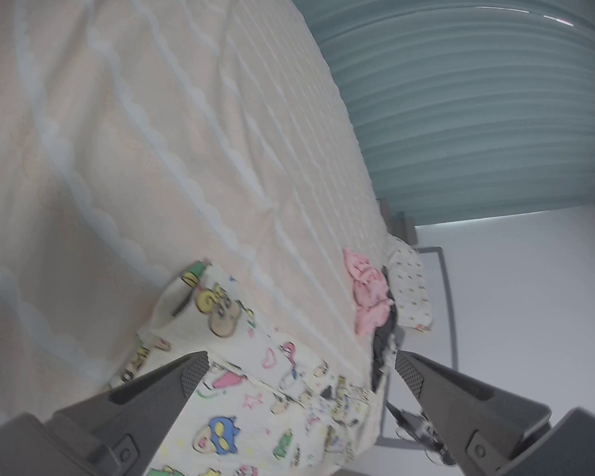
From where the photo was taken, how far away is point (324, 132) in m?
0.55

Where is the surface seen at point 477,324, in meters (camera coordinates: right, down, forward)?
(1.194, 0.545, 0.942)

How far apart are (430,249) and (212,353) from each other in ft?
6.03

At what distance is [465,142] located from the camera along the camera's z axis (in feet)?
3.50

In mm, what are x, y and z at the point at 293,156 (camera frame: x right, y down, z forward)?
(-7, -151, 358)

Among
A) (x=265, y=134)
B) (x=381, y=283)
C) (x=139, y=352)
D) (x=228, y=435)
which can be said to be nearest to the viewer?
(x=139, y=352)

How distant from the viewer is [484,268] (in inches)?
46.00

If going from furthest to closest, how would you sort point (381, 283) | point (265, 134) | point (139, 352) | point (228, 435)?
point (381, 283) > point (265, 134) > point (228, 435) > point (139, 352)

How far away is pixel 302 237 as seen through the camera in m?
0.34

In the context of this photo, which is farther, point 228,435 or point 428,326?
point 428,326

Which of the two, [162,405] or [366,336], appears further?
[366,336]

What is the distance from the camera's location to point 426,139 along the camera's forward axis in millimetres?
1157

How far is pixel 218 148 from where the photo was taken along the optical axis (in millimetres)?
204

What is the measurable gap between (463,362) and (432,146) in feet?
4.74

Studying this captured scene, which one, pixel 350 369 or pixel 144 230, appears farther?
pixel 350 369

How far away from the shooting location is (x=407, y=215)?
5.656ft

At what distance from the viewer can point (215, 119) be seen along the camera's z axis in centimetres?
20.4

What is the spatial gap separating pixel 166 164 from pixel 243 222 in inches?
3.90

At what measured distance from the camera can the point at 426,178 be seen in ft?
4.51

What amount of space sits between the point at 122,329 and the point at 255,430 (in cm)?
16.7

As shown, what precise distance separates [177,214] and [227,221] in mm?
56

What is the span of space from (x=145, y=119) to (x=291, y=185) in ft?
0.77

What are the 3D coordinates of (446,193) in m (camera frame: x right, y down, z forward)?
(1.231, -0.397, 1.407)
